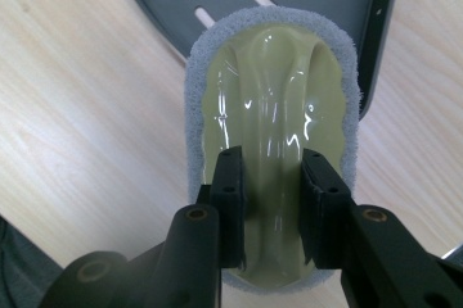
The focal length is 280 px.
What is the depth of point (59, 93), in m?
0.23
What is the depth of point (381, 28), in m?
0.19
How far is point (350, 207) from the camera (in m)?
0.07
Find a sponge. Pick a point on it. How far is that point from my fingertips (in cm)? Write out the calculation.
Where the fingertips would meet: at (265, 175), depth ≈ 11.2 cm
Sponge: at (259, 82), depth ≈ 9.2 cm
Forward = object depth - fingertip depth = 9.2 - 11.2 = -2.0 cm
Right of the fingertips ≈ -0.4 cm
Down from the fingertips ≈ -3.2 cm
Total distance = sqrt(forward^2 + right^2 + down^2) = sqrt((-2.0)^2 + (-0.4)^2 + (-3.2)^2) = 3.8 cm
